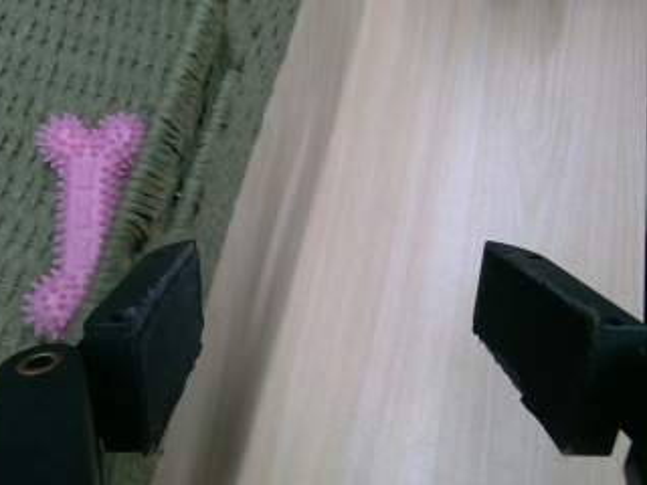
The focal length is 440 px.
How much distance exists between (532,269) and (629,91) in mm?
278

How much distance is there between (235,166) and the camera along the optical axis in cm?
22.8

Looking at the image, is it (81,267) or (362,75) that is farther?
(362,75)

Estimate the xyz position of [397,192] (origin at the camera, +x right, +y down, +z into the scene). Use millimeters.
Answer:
(43, -29, 262)

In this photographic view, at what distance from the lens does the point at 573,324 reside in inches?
2.90

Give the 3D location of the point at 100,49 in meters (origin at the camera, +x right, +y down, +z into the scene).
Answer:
(-0.140, -0.121, 0.266)

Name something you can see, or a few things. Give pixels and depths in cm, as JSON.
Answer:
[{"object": "pink bone-shaped toy", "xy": [81, 217], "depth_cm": 21.0}]

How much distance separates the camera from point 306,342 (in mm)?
237

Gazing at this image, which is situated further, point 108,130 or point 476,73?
point 476,73

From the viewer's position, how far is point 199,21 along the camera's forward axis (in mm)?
142

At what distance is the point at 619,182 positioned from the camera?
0.901ft

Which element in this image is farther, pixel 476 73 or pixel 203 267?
pixel 476 73

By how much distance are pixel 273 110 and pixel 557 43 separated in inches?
7.62

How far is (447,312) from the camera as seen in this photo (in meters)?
0.247

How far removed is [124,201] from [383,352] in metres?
0.161

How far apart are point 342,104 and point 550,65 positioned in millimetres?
141

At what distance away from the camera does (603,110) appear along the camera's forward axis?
28.7cm

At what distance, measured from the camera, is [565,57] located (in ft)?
0.966
